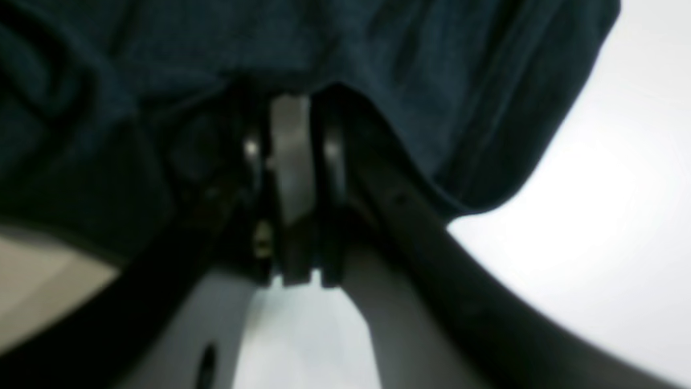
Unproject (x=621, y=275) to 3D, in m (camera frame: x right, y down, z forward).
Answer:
(0.090, 0.026, 0.154)

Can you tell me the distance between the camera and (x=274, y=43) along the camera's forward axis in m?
0.121

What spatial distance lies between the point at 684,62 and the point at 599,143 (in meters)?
0.045

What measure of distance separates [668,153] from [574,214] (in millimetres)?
41

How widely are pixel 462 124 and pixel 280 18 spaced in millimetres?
62

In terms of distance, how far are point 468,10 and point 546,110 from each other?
0.127 feet

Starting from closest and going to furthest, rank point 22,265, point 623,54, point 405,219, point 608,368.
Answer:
point 608,368
point 405,219
point 22,265
point 623,54

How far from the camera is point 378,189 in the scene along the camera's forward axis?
84 millimetres

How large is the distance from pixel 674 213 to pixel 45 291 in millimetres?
195

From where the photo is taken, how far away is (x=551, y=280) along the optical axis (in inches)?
5.79

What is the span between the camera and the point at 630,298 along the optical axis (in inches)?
6.11

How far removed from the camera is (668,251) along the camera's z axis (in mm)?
158

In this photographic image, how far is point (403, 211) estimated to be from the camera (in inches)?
3.08

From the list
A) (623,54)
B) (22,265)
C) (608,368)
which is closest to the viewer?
(608,368)

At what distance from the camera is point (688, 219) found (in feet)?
0.522

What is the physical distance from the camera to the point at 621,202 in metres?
0.152

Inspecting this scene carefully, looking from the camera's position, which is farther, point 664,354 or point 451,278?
point 664,354

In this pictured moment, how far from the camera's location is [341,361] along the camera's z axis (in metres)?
0.129

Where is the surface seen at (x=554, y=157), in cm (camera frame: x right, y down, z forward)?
(6.6, -1.2, 14.4)

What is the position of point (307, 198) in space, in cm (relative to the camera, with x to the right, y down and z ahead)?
(-0.9, 0.1, 9.6)

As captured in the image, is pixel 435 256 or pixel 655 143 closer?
pixel 435 256

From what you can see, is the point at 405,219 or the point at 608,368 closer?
the point at 608,368

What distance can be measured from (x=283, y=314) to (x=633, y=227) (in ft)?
0.387
